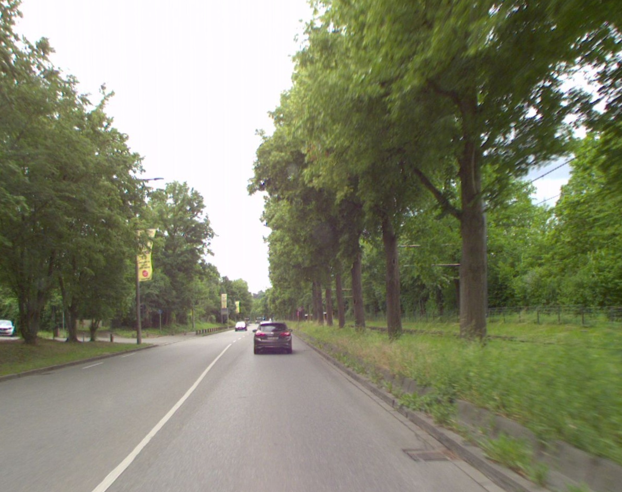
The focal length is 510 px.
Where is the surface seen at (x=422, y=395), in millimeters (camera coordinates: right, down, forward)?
(1692, 2291, 7878)

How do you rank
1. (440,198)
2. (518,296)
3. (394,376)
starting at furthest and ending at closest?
(518,296)
(440,198)
(394,376)

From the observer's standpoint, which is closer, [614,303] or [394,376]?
[394,376]

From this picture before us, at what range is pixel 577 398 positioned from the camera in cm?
477

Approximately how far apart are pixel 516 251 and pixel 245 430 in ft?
137

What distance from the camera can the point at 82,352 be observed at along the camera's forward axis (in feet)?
82.3

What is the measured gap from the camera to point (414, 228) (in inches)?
790

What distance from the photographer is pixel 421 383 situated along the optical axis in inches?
348

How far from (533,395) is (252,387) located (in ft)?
24.3

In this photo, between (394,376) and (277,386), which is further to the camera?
(277,386)

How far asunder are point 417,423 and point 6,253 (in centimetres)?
1894

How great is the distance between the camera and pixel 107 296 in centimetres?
3196

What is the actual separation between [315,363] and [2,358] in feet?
42.3

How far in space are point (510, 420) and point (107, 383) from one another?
10341 millimetres

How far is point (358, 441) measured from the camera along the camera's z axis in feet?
20.5

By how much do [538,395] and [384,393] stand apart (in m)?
4.79

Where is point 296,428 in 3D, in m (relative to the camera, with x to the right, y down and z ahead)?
(-0.23, 2.53, 6.97)

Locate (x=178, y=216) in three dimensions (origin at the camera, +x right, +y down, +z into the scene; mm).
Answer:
(-15982, -3329, 60946)

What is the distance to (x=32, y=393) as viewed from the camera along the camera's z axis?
10.9 meters

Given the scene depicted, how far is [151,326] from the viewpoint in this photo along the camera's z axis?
55.2 metres

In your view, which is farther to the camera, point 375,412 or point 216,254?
point 216,254

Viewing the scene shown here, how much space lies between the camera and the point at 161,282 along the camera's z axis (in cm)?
5683

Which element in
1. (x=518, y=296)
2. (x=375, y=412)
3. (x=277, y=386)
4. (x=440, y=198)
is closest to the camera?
(x=375, y=412)
